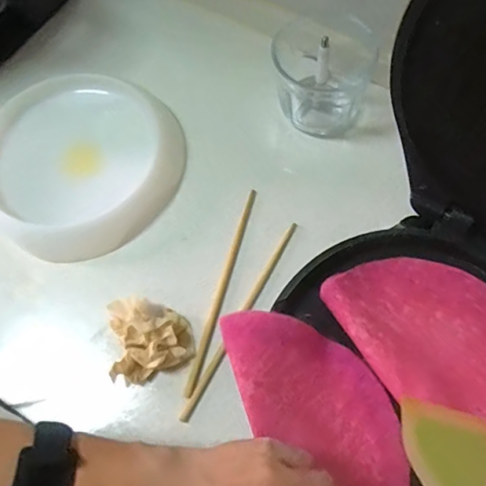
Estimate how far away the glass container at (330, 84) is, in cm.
59.5
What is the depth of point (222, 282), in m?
0.539
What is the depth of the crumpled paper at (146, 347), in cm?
50.2
